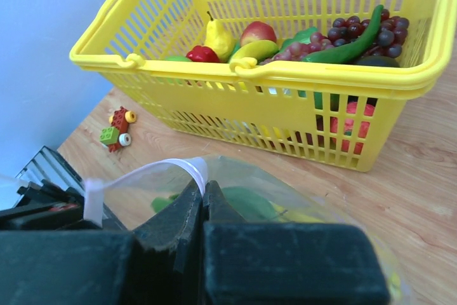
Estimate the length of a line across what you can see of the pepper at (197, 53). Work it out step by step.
Actual span ≈ 5.6 cm
Endpoints: (188, 53), (216, 54)
Apparent span = √((216 - 188)² + (54 - 53)²) = 28 px
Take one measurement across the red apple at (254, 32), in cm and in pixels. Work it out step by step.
Actual span ≈ 6.1 cm
Endpoints: (242, 34), (273, 30)
Apparent span = √((273 - 242)² + (34 - 30)²) = 31 px
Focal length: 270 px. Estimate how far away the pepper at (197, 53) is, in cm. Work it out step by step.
Distance = focal length × actual span / apparent span = 270 × 5.6 / 28 = 54.0 cm
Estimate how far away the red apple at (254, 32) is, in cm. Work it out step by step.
Distance = focal length × actual span / apparent span = 270 × 6.1 / 31 = 53.1 cm
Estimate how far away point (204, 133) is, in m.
0.50
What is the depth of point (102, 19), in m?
0.42
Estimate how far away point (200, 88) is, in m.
0.33
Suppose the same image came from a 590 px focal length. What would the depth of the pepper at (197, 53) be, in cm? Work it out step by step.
Distance = focal length × actual span / apparent span = 590 × 5.6 / 28 = 118.0 cm
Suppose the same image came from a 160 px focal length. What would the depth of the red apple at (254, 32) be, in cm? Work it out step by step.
Distance = focal length × actual span / apparent span = 160 × 6.1 / 31 = 31.5 cm
